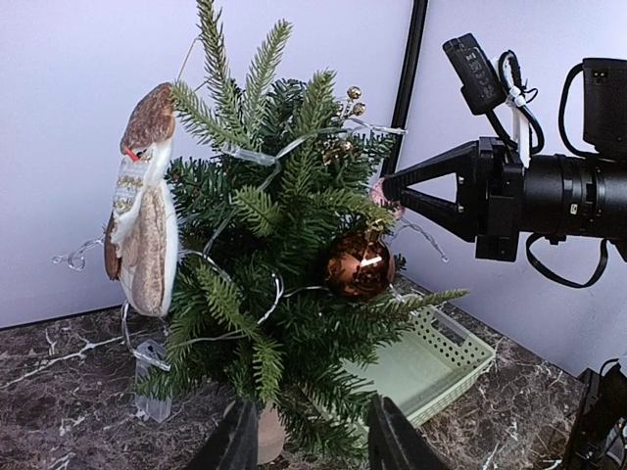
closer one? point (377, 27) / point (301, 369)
Point (301, 369)

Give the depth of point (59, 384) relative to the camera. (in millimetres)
360 mm

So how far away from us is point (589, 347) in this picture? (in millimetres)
553 mm

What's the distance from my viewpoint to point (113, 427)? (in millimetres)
332 mm

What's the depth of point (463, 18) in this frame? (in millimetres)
687 mm

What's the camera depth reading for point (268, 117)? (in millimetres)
226 mm

